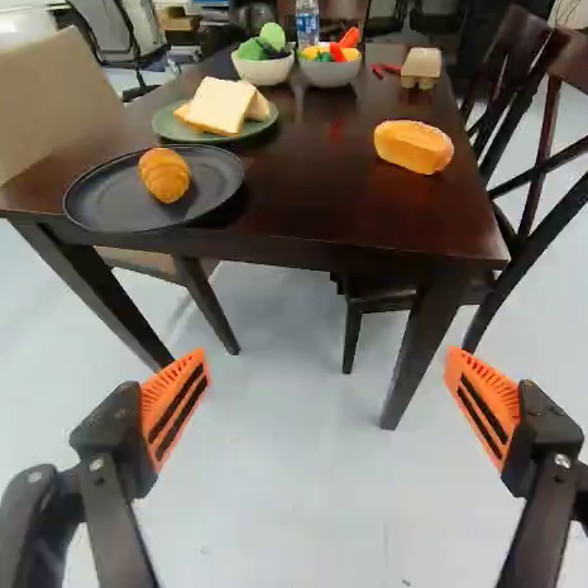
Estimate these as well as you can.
Prompt: Teleop here, how wide is the beige carton so I can set the jaws? Roughly is fine.
Response: About 4 inches

Prompt: Distance between the black plate at (215, 190) and the croissant please
Roughly is fine.
Response: About 3 inches

